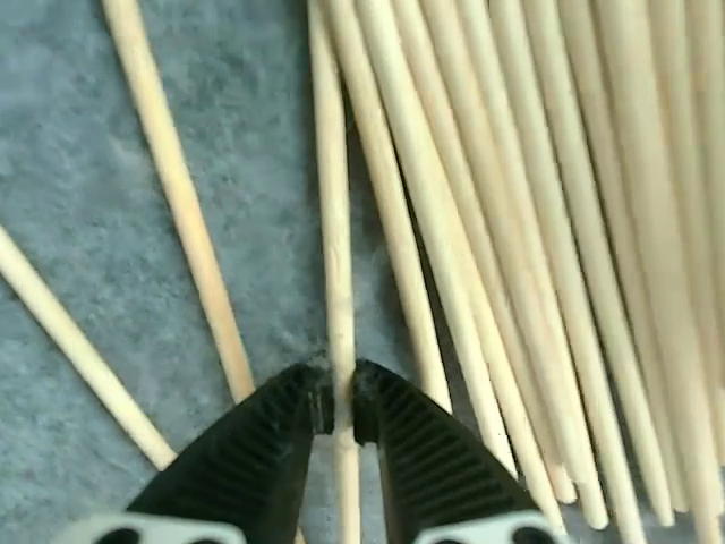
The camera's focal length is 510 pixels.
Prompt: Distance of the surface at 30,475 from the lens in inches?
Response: 5.4

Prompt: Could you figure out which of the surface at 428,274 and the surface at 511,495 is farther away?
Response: surface at 428,274

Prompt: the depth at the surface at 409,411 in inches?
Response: 4.1

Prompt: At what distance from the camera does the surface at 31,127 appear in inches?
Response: 4.1

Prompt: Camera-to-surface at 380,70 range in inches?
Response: 3.9

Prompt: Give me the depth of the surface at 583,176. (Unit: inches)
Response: 4.1

